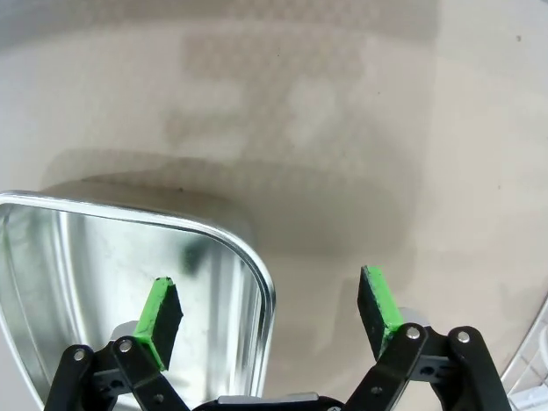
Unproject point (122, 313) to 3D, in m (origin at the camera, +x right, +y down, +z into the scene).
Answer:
(-0.088, 0.062, 0.164)

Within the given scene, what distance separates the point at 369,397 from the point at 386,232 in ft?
0.305

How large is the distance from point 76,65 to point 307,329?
0.603ft

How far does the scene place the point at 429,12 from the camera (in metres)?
0.122

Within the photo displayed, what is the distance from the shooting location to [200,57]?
0.129 meters

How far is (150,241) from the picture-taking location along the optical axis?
0.498 ft

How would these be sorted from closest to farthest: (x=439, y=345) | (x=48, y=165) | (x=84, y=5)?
1. (x=439, y=345)
2. (x=84, y=5)
3. (x=48, y=165)

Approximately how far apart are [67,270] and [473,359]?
0.197m

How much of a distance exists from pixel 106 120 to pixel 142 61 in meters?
0.033

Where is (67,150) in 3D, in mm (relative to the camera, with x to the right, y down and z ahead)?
(-107, -29, 140)

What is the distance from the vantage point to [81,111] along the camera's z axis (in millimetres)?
135

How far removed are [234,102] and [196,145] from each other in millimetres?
26

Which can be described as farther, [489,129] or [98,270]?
[98,270]

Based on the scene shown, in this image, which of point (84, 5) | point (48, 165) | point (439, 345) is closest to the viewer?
point (439, 345)

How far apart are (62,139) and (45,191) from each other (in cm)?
3.2

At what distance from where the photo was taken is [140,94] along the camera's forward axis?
5.24 inches

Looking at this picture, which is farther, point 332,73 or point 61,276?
point 61,276

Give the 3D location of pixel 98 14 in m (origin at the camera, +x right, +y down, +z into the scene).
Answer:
(-0.087, -0.094, 0.121)

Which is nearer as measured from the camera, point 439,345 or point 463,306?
point 439,345

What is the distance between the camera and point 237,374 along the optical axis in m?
0.173

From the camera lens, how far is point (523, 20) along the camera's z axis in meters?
0.119

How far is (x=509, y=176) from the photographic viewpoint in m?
0.142

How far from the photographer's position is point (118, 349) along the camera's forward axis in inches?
3.29
